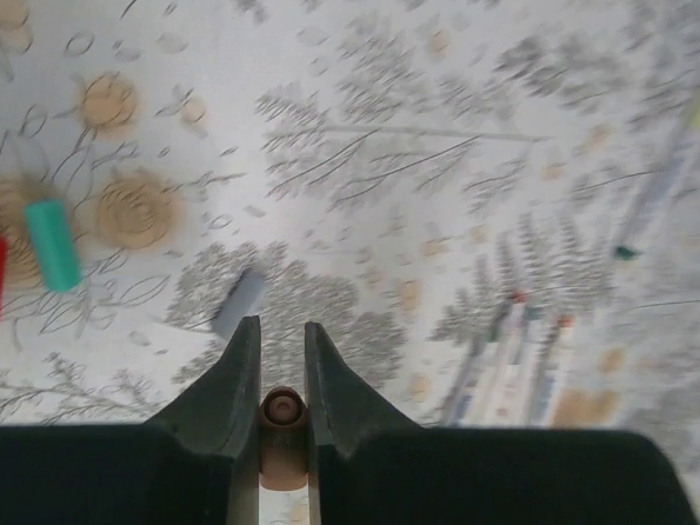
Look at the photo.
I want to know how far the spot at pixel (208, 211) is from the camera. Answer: 20 cm
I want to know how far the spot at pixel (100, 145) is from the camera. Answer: 17 cm
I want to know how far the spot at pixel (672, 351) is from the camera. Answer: 43 cm
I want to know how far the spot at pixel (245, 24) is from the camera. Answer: 18 cm
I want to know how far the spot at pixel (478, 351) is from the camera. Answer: 30 cm
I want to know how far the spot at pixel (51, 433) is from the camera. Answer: 3 cm
